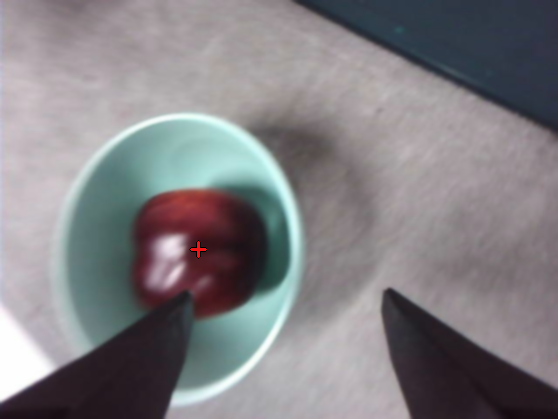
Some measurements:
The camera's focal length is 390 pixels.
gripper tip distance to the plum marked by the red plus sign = 6.0 cm.
